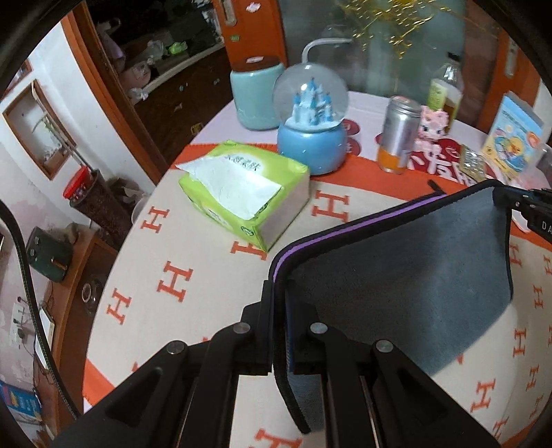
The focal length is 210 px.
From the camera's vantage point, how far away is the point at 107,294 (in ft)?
0.800

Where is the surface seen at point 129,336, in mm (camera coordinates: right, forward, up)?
(-194, 209, -137)

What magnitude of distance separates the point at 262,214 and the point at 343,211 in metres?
0.114

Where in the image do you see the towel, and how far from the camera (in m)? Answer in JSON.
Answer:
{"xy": [407, 283], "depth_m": 0.119}

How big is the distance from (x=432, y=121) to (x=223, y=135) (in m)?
0.396

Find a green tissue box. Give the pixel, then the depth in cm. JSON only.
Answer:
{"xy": [242, 193], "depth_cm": 21.1}

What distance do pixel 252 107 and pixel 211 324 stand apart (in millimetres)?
344

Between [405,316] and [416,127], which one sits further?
[416,127]

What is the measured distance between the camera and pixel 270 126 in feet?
1.185

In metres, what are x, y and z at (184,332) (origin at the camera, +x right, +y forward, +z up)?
(-0.103, 0.209, -0.113)

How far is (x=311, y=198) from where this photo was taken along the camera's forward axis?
27.6 cm

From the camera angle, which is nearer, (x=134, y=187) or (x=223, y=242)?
(x=223, y=242)

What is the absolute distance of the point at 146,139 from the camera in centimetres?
88.8

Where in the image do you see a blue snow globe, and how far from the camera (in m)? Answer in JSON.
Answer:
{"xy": [311, 121], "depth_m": 0.236}

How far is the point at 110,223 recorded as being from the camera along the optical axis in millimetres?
974

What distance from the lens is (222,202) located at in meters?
0.210

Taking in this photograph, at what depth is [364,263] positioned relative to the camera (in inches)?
5.11

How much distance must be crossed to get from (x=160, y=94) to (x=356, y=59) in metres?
1.089

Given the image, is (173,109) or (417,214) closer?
(417,214)

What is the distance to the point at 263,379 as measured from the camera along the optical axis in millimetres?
175
